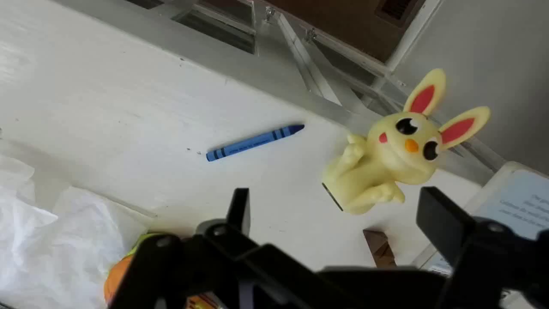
the point at (59, 293) camera distance: 0.330 m.
real distance the point at (420, 18) to the point at (337, 264): 1.201 m.
yellow rabbit (x, y): (387, 148)
direct distance the brown faceted block at (379, 248)–the point at (398, 198): 0.115 m.
blue crayon (x, y): (254, 142)
